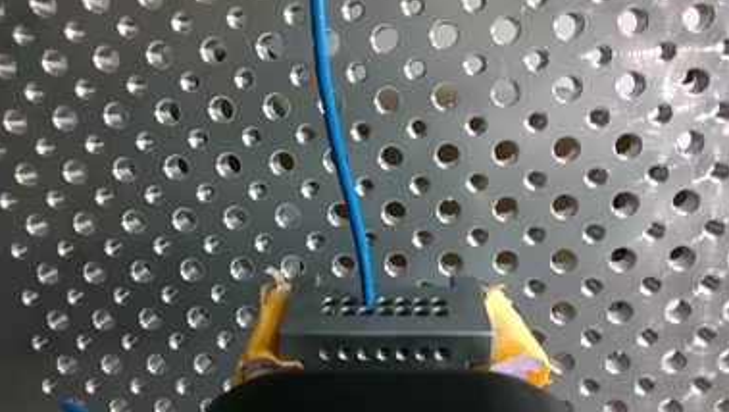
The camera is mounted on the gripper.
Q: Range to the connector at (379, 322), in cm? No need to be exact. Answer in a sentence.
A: Relative to the camera, the connector at (379, 322) sits at a depth of 12 cm.
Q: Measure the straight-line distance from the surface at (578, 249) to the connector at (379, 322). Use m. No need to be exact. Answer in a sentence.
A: The 3D distance between the surface at (578, 249) and the connector at (379, 322) comes to 0.11 m.
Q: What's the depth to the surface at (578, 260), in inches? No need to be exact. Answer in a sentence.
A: The camera sees the surface at (578, 260) at a depth of 8 in.
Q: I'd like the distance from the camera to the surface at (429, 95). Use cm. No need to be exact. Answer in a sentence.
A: The distance from the camera to the surface at (429, 95) is 20 cm.
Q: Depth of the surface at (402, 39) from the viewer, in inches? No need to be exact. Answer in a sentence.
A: The surface at (402, 39) has a depth from the camera of 8 in.
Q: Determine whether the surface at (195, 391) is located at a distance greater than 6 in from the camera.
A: yes
